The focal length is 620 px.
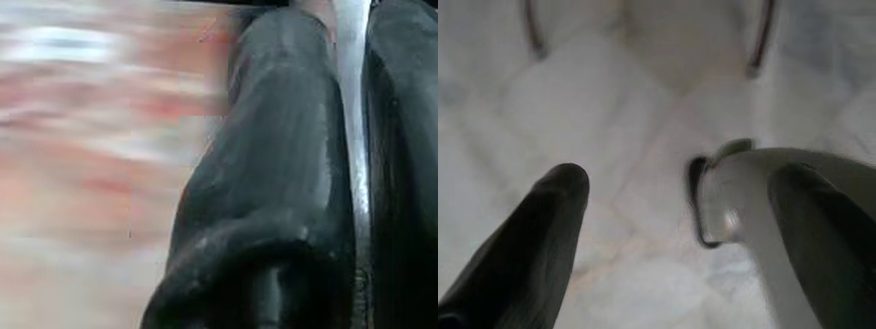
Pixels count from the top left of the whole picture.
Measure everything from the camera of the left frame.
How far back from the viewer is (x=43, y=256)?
335 millimetres

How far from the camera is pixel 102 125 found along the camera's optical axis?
0.465 meters

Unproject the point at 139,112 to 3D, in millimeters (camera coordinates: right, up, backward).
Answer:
(-60, 41, -490)

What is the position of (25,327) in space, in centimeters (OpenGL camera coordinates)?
(-8.3, -7.0, -29.4)

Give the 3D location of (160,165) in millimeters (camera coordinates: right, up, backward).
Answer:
(-37, 0, -420)

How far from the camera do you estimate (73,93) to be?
20.02 inches

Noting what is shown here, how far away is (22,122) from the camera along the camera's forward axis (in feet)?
1.509

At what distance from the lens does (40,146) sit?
1.416 feet

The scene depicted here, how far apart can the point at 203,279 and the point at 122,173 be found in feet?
1.118

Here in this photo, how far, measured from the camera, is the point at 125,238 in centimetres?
35.1

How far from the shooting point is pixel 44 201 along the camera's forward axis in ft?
1.237

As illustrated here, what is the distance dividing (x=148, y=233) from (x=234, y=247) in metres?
0.285

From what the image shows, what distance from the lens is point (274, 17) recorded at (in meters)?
0.092

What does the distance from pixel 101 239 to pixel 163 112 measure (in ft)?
0.548

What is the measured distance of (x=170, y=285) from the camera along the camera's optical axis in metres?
0.075
